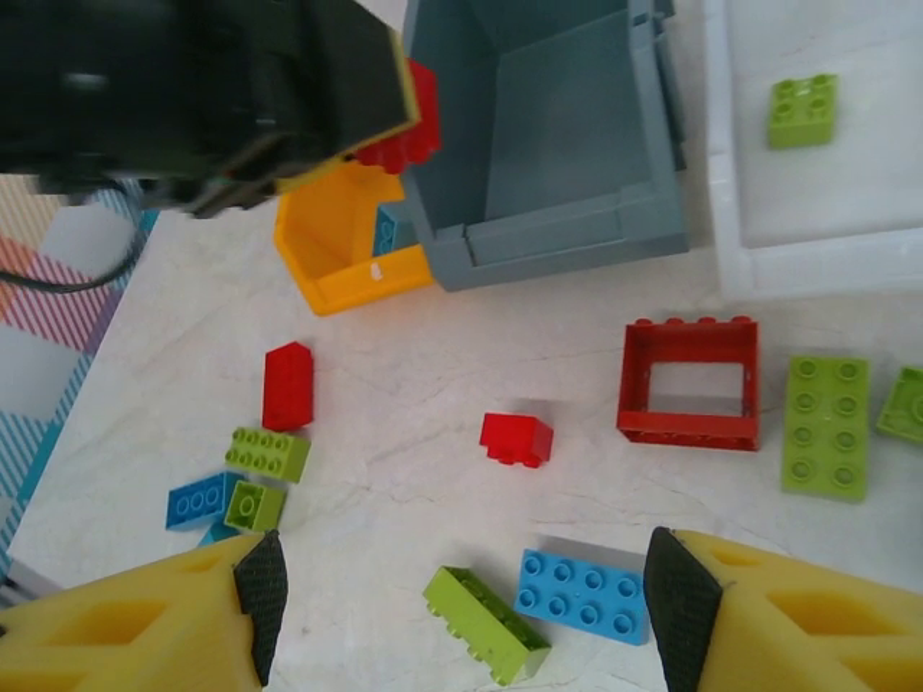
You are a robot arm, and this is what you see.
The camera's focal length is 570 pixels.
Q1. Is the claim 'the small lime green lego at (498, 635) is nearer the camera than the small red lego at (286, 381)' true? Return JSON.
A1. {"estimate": "yes"}

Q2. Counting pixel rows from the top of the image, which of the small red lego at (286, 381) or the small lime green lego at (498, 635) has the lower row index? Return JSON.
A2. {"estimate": "the small red lego"}

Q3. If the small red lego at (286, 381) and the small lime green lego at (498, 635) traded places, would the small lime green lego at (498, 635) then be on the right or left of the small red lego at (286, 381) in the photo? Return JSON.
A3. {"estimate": "left"}

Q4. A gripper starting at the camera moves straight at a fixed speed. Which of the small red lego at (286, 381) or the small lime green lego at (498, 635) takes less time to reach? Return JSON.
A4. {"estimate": "the small lime green lego"}

